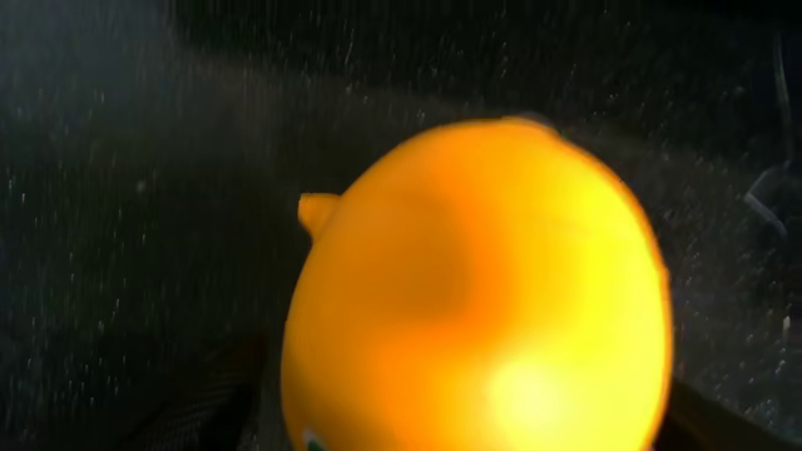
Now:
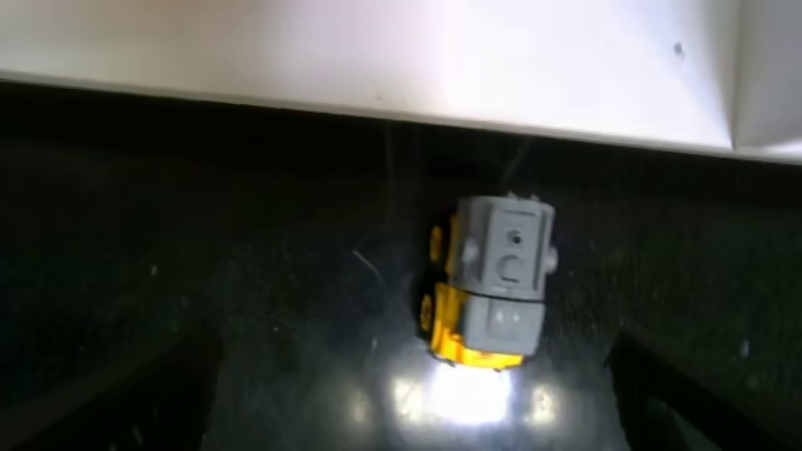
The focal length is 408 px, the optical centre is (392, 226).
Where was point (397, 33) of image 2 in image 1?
out of view
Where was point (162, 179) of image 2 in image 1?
[522, 84]
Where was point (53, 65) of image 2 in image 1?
out of view
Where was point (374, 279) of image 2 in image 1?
[793, 234]
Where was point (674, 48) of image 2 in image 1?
out of view
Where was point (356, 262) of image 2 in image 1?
[766, 208]
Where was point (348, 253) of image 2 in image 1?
[754, 196]
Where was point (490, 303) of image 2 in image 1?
out of view
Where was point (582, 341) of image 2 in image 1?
out of view
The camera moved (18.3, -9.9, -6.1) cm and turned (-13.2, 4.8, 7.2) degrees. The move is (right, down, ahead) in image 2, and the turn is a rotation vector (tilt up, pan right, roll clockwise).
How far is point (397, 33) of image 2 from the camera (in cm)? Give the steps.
Same point in image 1: out of view, so can't triangulate
Depth by eye ≈ 17.2 cm
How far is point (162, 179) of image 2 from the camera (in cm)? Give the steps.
Same point in image 1: (522, 84)
Lens distortion: small
With the camera's turn undone = (522, 84) rotated by (13.2, -4.8, -7.2) degrees = (472, -43)
Shift in x = 472 - 162 = 310 px
Pixels from centre = 472 - 392 = 80 px
Depth = (focal length × move right - pixels from centre × move ahead) / shift = (408 × 18.3 - 80 × (-6.1)) / 310 = (7466.4 - (-488)) / 310 = 7954.4 / 310 = 25.7 cm
